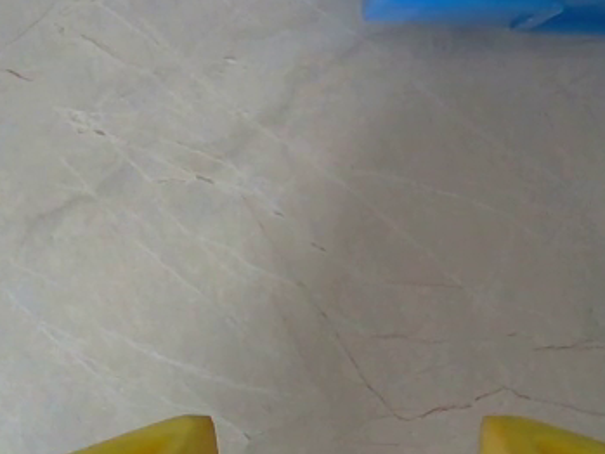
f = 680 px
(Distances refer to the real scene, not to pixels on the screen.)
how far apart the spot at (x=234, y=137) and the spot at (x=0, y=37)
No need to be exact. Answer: approx. 7 cm
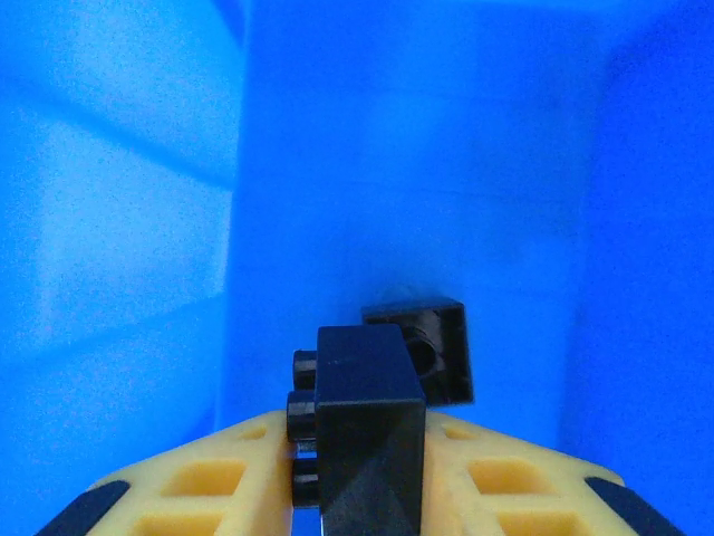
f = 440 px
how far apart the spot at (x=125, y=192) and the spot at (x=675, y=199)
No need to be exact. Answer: approx. 14 cm
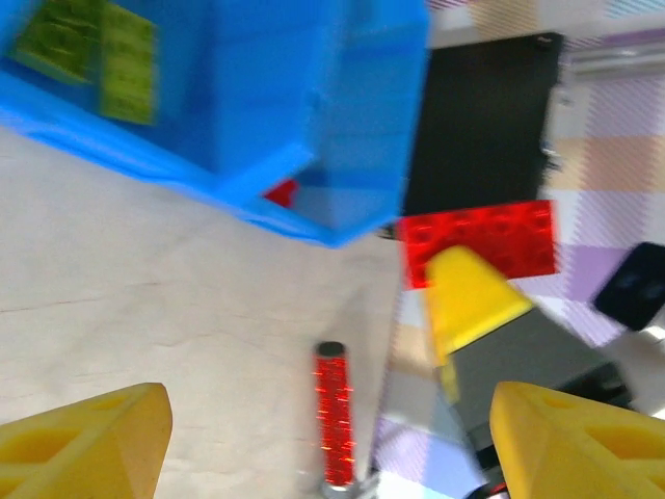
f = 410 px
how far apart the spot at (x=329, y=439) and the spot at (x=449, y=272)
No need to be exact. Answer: approx. 41 cm
